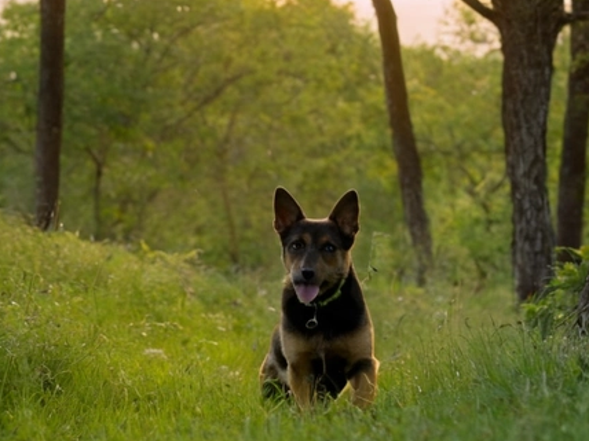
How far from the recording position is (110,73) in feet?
134

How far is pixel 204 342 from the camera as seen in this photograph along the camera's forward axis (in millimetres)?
11213

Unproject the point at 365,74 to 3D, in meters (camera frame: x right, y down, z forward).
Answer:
(3.76, -7.75, 54.42)

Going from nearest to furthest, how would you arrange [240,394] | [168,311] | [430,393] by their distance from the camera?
[430,393]
[240,394]
[168,311]

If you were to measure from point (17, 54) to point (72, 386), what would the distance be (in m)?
35.1

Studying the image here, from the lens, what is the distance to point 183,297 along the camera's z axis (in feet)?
45.6

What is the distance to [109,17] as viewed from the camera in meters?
43.3

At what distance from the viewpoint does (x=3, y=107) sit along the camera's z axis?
41710mm

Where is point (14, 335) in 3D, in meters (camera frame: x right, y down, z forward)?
(-2.15, 0.89, 7.90)

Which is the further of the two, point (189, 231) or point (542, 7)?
point (189, 231)

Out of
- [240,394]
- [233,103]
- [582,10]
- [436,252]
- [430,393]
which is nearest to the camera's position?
[430,393]

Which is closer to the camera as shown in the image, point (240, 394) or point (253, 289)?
point (240, 394)

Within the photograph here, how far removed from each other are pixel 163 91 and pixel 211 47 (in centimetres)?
463

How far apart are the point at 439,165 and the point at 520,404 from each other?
4106cm

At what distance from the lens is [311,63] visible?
49.6 m

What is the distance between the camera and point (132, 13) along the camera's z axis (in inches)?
1716

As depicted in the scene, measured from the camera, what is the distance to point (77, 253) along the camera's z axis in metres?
14.0

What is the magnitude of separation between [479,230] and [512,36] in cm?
2815

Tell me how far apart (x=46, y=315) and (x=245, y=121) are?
41.0m

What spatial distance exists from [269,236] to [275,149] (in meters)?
5.58

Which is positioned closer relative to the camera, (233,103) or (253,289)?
(253,289)

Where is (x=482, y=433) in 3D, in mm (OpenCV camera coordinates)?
(895, 1016, 4892)

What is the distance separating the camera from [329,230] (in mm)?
8436
